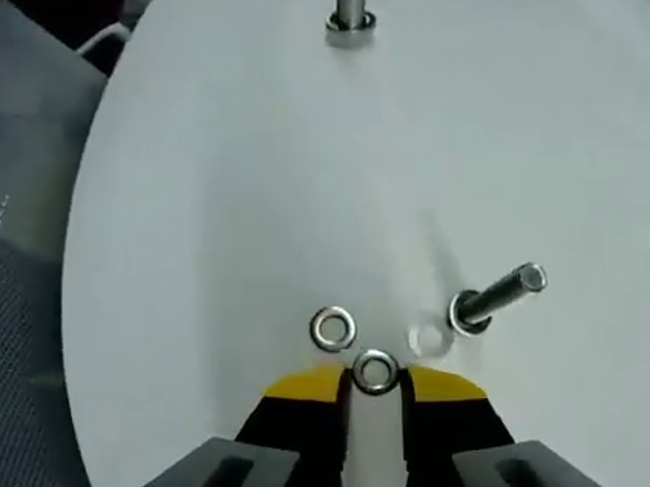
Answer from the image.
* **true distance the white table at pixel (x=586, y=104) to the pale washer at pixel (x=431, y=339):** 209 mm
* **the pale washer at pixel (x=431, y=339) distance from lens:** 124 mm
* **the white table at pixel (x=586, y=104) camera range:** 165 mm
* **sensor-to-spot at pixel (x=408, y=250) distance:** 140 mm
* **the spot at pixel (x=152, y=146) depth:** 180 mm
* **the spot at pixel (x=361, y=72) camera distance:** 186 mm
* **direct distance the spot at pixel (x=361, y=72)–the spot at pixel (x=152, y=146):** 142 mm
